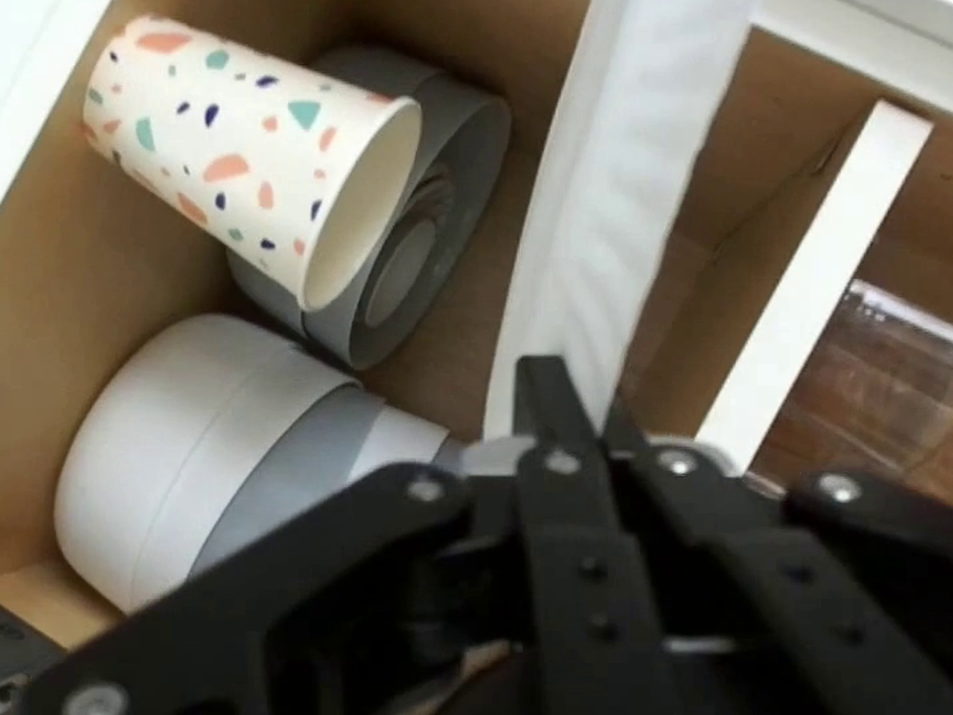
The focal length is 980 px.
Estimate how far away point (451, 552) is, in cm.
11.9
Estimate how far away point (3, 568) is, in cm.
50.3
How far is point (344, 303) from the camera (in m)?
0.498
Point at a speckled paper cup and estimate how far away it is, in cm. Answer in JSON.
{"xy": [257, 142], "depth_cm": 34.6}
